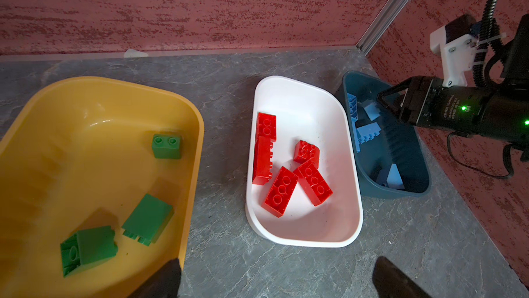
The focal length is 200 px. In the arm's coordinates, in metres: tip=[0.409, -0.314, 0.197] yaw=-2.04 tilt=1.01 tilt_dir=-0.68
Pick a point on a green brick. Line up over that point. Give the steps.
Green brick: at (146, 222)
Where the gripper would land: (228, 273)
Gap right in the image ≈ -0.096 m
Gap up in the image ≈ 0.045 m
Image right, in the arm's axes = (cos(yaw), sin(yaw)) = (cos(-2.04), sin(-2.04)) = (-0.452, -0.892)
Image up, in the arm's axes = (-sin(yaw), cos(yaw)) = (0.892, -0.452)
Move = gap right × image right + gap up × image up = -0.096 × (-0.452, -0.892) + 0.045 × (0.892, -0.452) = (0.084, 0.065) m
New position = tip + move = (0.409, -0.314) + (0.084, 0.065) = (0.493, -0.249) m
Length of the move = √(0.084² + 0.065²) = 0.106 m
Lined up to begin with (within 0.02 m)? 0.106 ≥ 0.02, so no
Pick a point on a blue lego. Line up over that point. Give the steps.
Blue lego: at (388, 179)
Where the gripper would land: (228, 273)
Gap right in the image ≈ 0.268 m
Gap up in the image ≈ 0.138 m
Image right, in the arm's axes = (cos(yaw), sin(yaw)) = (cos(-2.04), sin(-2.04)) = (-0.452, -0.892)
Image up, in the arm's axes = (-sin(yaw), cos(yaw)) = (0.892, -0.452)
Move = gap right × image right + gap up × image up = 0.268 × (-0.452, -0.892) + 0.138 × (0.892, -0.452) = (0.002, -0.301) m
New position = tip + move = (0.409, -0.314) + (0.002, -0.301) = (0.411, -0.615) m
Length of the move = √(0.002² + (-0.301)²) = 0.301 m
Lined up to begin with (within 0.02 m)? 0.301 ≥ 0.02, so no
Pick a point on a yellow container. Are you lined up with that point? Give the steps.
Yellow container: at (80, 168)
Where the gripper would land: (228, 273)
Gap right in the image ≈ -0.188 m
Gap up in the image ≈ 0.104 m
Image right, in the arm's axes = (cos(yaw), sin(yaw)) = (cos(-2.04), sin(-2.04)) = (-0.452, -0.892)
Image up, in the arm's axes = (-sin(yaw), cos(yaw)) = (0.892, -0.452)
Move = gap right × image right + gap up × image up = -0.188 × (-0.452, -0.892) + 0.104 × (0.892, -0.452) = (0.178, 0.121) m
New position = tip + move = (0.409, -0.314) + (0.178, 0.121) = (0.587, -0.193) m
Length of the move = √(0.178² + 0.121²) = 0.215 m
Lined up (within 0.02 m)? 0.215 ≥ 0.02, so no
